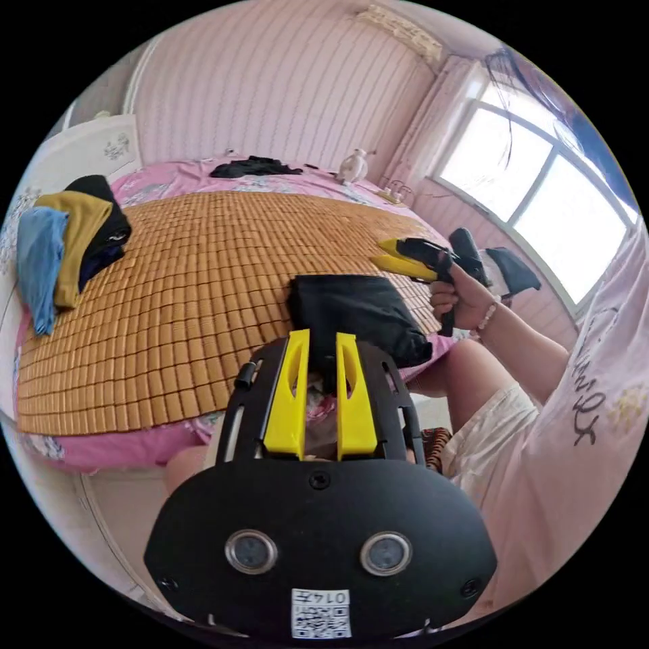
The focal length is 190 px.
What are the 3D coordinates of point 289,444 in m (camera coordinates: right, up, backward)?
(-0.013, -0.040, -0.060)

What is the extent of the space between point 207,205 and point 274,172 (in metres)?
0.81

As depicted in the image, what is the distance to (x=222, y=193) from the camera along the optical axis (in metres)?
0.69

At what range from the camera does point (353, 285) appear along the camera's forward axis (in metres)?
0.51

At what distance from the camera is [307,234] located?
0.63m

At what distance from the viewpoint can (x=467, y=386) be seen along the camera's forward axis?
415 mm

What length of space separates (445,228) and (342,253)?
202.2 cm

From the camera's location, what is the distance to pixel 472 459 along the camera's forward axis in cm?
24.0

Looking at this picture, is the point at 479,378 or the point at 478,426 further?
the point at 479,378

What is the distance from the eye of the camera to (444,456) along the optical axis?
306 mm

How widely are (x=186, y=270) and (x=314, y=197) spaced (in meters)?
0.85

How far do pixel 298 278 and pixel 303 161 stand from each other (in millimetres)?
2198

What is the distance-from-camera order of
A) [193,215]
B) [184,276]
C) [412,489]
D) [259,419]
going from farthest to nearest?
[193,215] > [184,276] > [259,419] > [412,489]

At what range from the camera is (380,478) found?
0.150ft

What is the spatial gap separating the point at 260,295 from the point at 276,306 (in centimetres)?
4.7

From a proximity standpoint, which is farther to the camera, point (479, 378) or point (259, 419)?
point (479, 378)

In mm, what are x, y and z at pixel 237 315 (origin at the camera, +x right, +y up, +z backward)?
(-180, 31, -360)

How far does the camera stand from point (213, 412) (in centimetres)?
25.4

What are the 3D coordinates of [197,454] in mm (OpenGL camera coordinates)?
(-200, -191, -217)

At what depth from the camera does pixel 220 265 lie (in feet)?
1.38

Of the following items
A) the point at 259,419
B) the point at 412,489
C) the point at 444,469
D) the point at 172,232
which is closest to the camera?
the point at 412,489

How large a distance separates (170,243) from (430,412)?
5.207 ft

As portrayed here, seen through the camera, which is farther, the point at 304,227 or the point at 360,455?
the point at 304,227
